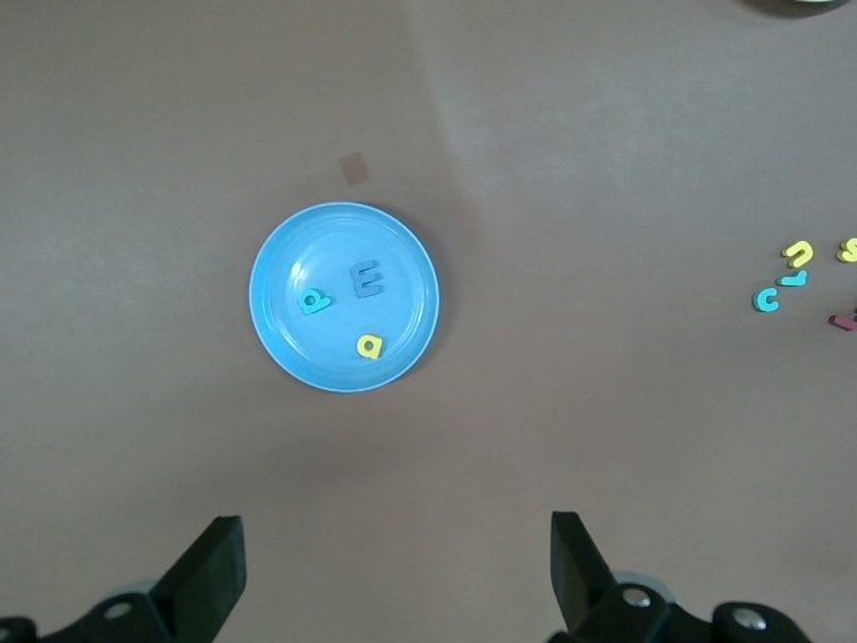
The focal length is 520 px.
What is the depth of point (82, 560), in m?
0.615
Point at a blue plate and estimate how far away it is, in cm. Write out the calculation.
Pixel: (343, 280)
Endpoints: (276, 229), (411, 365)
Apparent size = sqrt((411 - 276)**2 + (365 - 229)**2) = 192 px
Actual size ~ 19.7 cm
Depth = focal length * actual size / apparent size = 520 * 19.7 / 192 = 53.4 cm
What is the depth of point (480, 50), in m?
0.521
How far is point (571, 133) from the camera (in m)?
0.532
